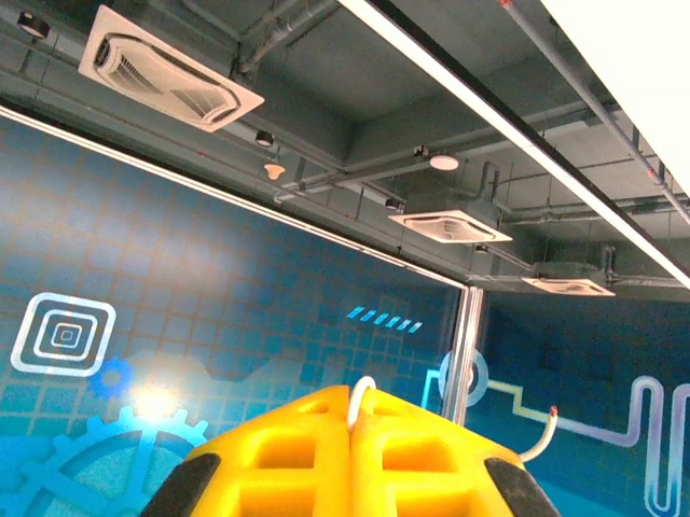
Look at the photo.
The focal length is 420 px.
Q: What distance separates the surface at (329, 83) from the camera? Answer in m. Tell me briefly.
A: Looks like 3.3 meters.
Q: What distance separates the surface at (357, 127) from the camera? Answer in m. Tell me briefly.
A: Looks like 4.0 meters.
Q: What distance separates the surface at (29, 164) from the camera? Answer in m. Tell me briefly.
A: Looks like 0.5 meters.
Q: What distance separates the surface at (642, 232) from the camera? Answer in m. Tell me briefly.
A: Looks like 3.1 meters.
